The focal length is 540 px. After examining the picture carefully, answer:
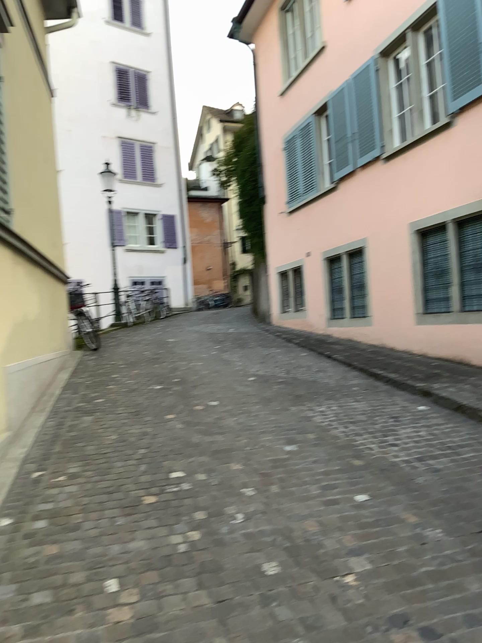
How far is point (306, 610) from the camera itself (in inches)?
87.2

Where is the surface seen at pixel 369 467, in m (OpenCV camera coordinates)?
(0.87, 1.01, 3.67)

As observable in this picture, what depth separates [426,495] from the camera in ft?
10.6

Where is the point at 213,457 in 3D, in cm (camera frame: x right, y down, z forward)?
(-21, 100, 391)

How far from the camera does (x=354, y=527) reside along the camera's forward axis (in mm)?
2869

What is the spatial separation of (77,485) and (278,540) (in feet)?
4.67

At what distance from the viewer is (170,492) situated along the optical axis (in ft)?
11.0

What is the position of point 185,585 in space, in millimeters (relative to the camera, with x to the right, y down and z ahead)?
(-250, 1179, 2389)

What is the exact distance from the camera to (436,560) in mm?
2566

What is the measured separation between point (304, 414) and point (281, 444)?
33.6 inches

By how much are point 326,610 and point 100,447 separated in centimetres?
241

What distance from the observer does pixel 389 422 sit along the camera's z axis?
466 centimetres

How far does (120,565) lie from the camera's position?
255 centimetres

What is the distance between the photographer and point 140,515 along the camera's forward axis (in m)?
3.04

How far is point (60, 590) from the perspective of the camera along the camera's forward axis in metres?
2.37
